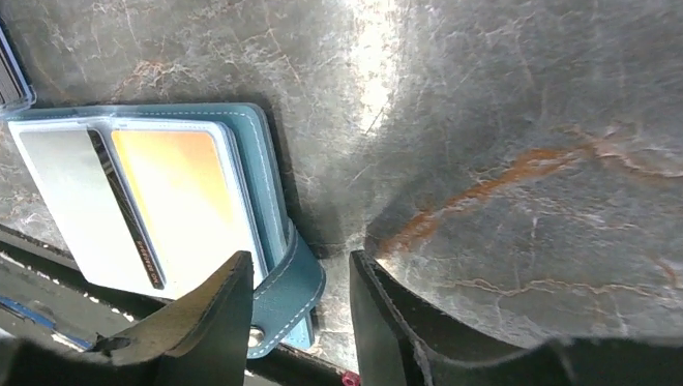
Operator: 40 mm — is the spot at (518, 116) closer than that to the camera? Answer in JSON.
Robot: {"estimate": false}
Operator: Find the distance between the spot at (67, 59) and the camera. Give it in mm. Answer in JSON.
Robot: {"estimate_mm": 177}
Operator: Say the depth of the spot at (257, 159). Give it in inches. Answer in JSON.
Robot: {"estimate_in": 6}
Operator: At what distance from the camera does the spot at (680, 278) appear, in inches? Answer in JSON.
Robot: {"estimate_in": 4}
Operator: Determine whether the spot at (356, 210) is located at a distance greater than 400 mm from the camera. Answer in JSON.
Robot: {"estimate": false}
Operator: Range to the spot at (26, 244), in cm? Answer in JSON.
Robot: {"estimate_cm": 30}
